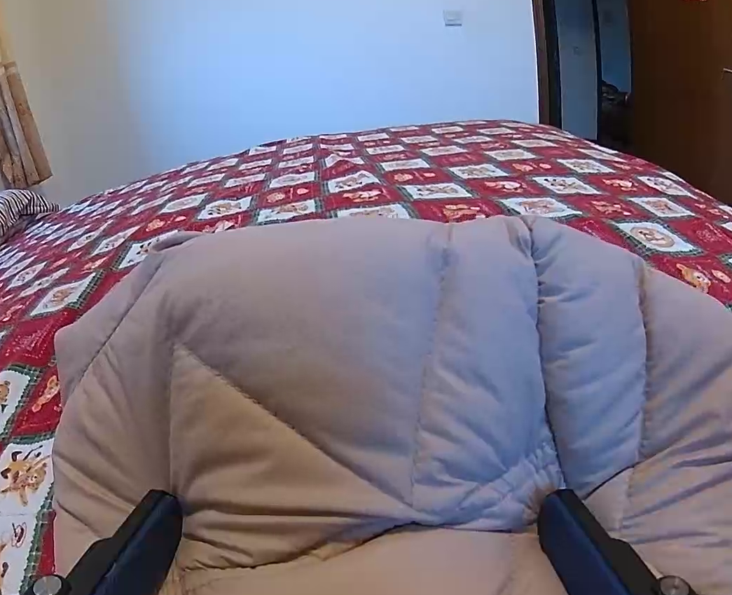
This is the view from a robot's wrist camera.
direct distance the spot at (208,469)–the beige padded coat at (354,378) (centimeters) ... 4.1
